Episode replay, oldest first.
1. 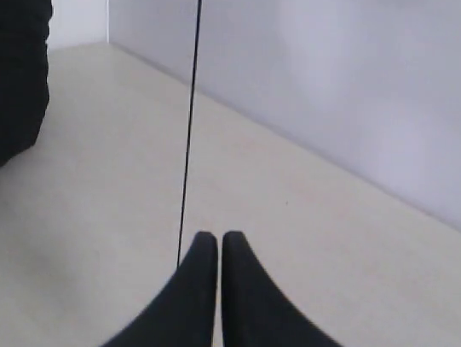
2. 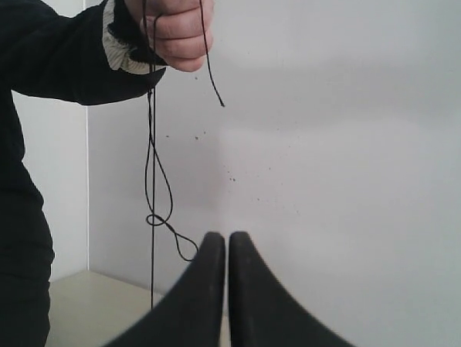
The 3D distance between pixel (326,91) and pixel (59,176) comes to 0.722 m.
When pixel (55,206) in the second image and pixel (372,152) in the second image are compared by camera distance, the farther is pixel (55,206) in the second image.
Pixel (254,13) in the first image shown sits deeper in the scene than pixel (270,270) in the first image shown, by 0.217 m.
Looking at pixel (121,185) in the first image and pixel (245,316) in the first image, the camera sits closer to pixel (245,316) in the first image.
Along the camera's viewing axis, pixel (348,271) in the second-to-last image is 0.503 m out.
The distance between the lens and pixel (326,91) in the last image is 0.716 m.
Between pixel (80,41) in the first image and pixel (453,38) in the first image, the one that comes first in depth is pixel (453,38) in the first image.
